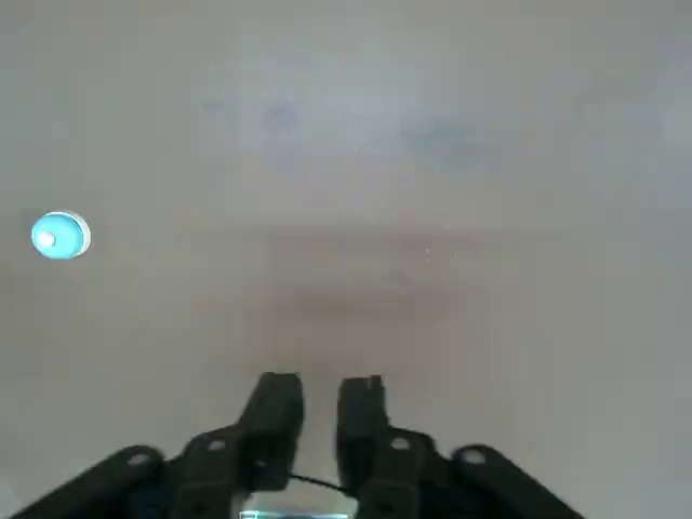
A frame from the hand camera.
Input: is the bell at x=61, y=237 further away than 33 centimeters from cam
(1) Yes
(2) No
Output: 1
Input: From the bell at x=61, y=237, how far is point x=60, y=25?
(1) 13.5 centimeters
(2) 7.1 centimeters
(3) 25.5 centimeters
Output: 3
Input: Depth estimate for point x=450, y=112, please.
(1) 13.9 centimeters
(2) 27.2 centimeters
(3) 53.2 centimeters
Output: 3
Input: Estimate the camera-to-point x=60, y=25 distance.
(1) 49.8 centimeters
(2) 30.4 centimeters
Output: 1
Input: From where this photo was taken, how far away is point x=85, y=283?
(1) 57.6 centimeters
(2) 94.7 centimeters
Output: 1
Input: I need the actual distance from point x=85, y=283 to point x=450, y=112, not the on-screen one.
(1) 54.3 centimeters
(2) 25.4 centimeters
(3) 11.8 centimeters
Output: 1
